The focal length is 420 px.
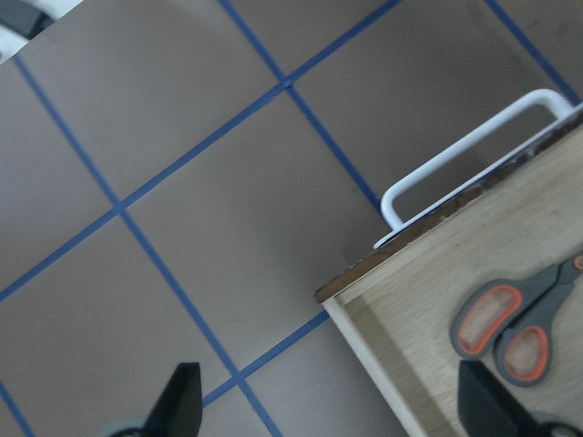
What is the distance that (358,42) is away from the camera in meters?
0.49

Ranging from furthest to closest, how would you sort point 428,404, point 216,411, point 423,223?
1. point 216,411
2. point 428,404
3. point 423,223

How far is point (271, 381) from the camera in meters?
0.47

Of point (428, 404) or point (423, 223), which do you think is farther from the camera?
point (428, 404)

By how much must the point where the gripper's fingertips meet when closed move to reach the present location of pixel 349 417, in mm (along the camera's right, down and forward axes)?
(47, 159, 299)

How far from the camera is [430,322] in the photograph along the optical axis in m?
0.35

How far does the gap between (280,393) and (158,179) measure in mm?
281

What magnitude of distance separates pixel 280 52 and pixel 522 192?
0.30 m

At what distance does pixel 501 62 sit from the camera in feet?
1.55

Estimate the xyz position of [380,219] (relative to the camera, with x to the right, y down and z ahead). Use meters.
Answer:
(0.095, 0.002, 0.471)

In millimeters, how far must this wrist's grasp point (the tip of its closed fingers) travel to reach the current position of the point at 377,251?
146

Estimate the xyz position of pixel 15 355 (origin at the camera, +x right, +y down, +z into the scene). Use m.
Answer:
(-0.330, 0.162, 0.493)

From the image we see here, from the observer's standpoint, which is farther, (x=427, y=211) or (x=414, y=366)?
(x=414, y=366)

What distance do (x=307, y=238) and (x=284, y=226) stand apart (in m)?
0.03

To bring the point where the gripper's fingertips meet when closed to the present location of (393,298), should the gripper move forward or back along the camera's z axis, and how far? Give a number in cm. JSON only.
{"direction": "forward", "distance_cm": 19.5}

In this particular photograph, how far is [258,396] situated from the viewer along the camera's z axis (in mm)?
468

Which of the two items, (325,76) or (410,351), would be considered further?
(325,76)

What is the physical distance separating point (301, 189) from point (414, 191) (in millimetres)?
127

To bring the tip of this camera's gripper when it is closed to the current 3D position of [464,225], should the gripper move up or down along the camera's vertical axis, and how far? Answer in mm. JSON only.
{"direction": "up", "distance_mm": 52}

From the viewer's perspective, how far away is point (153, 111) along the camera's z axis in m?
0.50

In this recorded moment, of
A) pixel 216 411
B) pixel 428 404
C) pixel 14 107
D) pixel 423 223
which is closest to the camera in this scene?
pixel 423 223

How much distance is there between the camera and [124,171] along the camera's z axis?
0.50m

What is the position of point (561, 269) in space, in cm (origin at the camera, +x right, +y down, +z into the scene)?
(21.3, 4.1, 33.6)

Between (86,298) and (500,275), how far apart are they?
44.0cm

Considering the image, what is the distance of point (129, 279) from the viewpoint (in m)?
0.49

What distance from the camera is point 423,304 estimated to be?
0.35 m

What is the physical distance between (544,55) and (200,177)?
1.352ft
